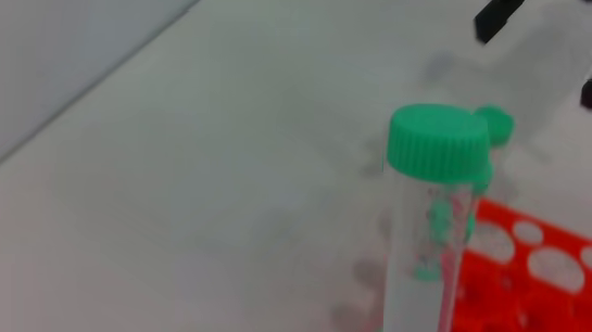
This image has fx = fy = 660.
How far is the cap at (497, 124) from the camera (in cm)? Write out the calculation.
True size ≈ 2.2 cm
Opposite edges: (488, 106), (507, 142)
Size in the image = √((507 - 488)² + (142 - 106)²) = 41 px
Depth = focal length × true size / size in the image = 660 × 2.2 / 41 = 35.4 cm
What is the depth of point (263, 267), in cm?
41.8
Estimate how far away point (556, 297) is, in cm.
34.7
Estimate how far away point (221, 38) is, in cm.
60.6
